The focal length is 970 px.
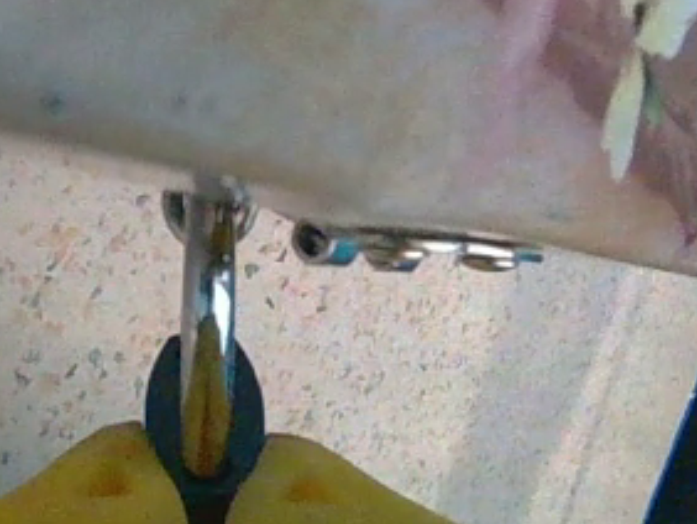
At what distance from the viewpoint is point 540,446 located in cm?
39.4

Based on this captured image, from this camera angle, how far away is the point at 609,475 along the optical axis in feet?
1.662

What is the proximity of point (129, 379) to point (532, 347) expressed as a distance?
20.4 centimetres

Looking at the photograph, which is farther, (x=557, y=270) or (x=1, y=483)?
(x=557, y=270)

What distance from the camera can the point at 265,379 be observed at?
209mm

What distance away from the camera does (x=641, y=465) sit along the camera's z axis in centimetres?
56.0

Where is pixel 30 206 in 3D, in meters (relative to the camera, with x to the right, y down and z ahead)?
(-0.047, -0.008, 0.137)

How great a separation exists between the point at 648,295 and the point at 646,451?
13.8cm

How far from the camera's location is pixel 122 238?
6.15 inches

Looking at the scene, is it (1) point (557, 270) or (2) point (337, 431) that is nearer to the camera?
(2) point (337, 431)

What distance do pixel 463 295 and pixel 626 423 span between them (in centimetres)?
24.9

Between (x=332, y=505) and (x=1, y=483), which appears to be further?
(x=1, y=483)

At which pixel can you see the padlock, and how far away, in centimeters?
[208, 421], 8.7 centimeters

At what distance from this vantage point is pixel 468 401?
31.5 centimetres

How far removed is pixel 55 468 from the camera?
0.272 feet

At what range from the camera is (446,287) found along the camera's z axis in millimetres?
272

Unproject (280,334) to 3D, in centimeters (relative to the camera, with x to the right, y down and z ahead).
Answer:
(-1.5, 1.5, 20.8)
